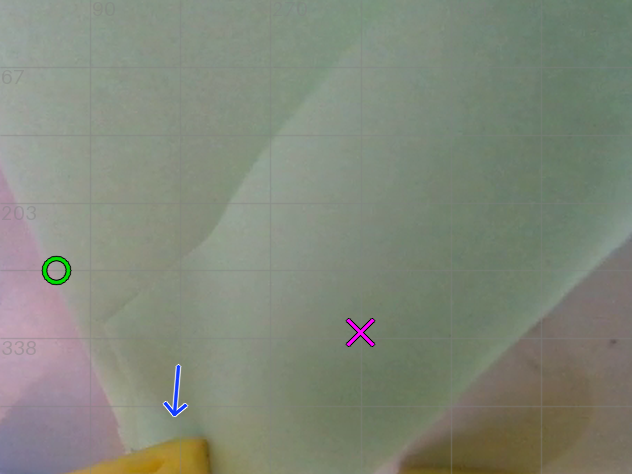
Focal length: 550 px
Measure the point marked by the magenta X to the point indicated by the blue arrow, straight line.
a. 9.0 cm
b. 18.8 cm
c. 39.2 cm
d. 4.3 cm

d. 4.3 cm

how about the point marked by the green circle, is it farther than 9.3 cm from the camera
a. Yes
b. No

b. No

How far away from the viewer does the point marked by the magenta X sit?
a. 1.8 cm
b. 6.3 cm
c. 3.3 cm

b. 6.3 cm

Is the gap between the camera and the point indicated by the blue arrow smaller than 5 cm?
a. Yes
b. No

b. No

